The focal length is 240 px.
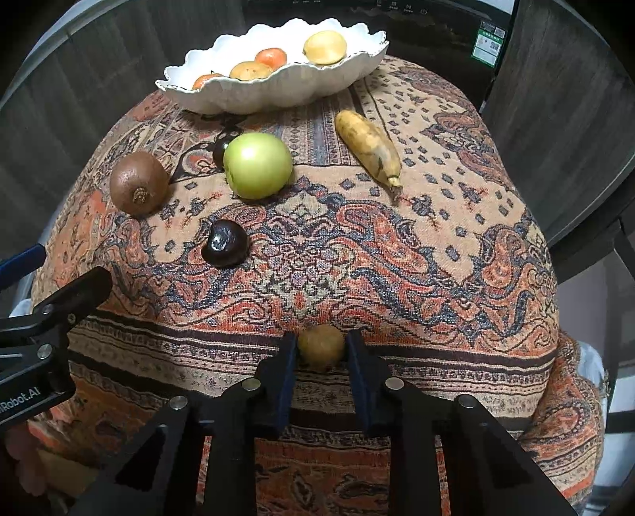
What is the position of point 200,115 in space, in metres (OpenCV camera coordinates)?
(-0.149, -0.196, 0.229)

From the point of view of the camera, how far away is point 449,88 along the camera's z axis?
0.235 m

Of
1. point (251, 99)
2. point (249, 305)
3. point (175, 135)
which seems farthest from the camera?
point (175, 135)

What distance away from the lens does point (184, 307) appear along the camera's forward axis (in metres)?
0.137

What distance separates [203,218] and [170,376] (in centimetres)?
11.2

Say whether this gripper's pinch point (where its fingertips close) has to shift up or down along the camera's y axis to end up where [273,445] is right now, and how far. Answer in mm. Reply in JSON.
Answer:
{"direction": "down", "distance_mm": 54}

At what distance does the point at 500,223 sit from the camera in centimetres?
14.9

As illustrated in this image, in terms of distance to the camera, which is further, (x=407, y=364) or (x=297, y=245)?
(x=297, y=245)

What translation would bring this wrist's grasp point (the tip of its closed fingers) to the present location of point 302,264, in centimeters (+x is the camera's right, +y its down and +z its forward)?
(-1.2, -4.1, 1.6)

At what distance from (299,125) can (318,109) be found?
0.035m

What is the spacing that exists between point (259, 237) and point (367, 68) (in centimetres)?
20.9

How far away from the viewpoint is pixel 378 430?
0.214ft

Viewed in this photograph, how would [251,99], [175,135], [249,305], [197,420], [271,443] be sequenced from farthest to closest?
[175,135], [251,99], [249,305], [271,443], [197,420]

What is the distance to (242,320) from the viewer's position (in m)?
0.133

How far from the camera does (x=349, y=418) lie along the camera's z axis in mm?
109

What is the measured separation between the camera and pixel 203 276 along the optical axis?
0.475 feet

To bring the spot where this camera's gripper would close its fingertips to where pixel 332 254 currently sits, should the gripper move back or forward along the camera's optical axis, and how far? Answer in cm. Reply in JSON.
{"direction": "forward", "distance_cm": 1.9}

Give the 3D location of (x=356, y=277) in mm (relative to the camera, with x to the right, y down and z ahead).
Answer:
(21, 2, 141)

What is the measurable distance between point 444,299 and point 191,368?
15.4 centimetres

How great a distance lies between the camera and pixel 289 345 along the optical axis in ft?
0.346

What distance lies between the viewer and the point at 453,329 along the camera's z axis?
12.4 centimetres

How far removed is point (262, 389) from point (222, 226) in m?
0.098

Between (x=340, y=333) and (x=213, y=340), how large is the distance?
0.073 metres

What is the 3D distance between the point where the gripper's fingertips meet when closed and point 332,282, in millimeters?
34

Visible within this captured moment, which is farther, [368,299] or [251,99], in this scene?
[251,99]

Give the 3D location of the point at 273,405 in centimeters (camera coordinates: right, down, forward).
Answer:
(-1.6, 4.4, 7.2)

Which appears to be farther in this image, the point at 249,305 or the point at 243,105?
the point at 243,105
